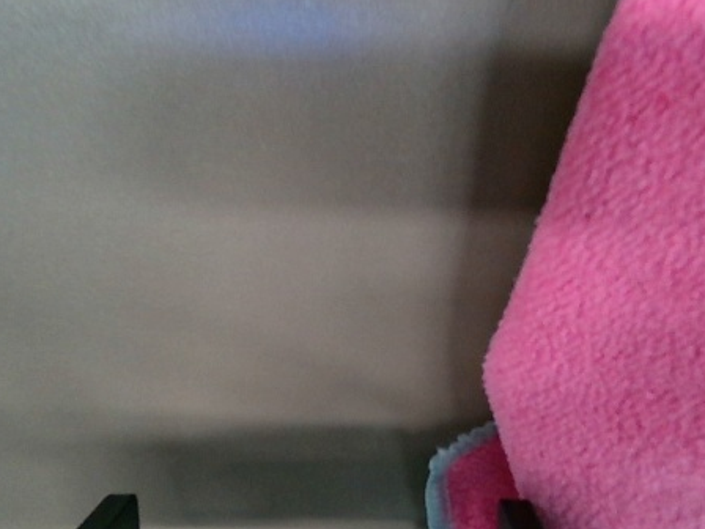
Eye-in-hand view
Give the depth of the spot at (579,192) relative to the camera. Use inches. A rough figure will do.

Around 4 in

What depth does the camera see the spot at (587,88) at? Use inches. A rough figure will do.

Around 4 in

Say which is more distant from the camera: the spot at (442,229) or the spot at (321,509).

The spot at (321,509)

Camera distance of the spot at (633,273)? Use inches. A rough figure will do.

Around 4 in

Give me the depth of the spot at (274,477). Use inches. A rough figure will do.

Around 6 in

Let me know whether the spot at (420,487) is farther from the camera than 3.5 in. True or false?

True

